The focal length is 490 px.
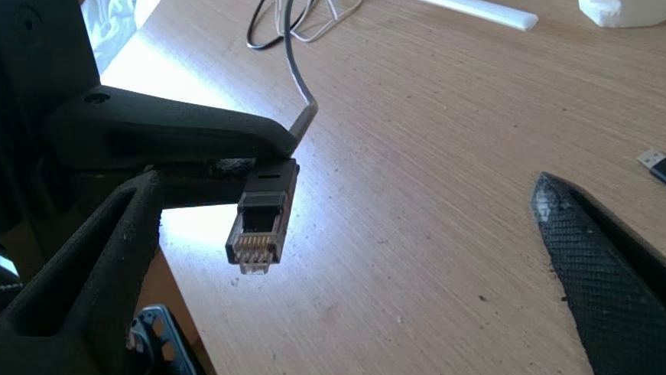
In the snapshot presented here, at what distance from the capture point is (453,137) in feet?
1.385

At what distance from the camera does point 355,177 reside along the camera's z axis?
0.474 m

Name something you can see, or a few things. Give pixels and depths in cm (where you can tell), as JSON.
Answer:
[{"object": "ethernet cable", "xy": [261, 220]}, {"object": "wooden table", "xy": [430, 247], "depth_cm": 39.1}]

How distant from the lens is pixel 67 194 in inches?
6.41

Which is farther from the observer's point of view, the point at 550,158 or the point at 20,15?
the point at 550,158

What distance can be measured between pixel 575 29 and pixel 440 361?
0.894 ft

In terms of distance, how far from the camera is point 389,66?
20.10 inches

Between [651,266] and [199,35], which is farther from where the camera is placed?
[199,35]

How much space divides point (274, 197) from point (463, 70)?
360mm

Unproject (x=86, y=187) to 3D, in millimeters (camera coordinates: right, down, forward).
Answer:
(-82, 0, 162)

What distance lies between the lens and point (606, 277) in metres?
0.086

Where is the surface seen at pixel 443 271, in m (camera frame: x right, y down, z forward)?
(0.083, 0.063, 0.374)

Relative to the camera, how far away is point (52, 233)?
0.544ft

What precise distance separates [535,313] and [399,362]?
0.104 metres

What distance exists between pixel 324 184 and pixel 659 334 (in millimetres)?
427

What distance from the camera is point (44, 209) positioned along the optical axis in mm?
160

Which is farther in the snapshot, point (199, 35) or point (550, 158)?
point (199, 35)

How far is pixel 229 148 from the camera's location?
150 mm
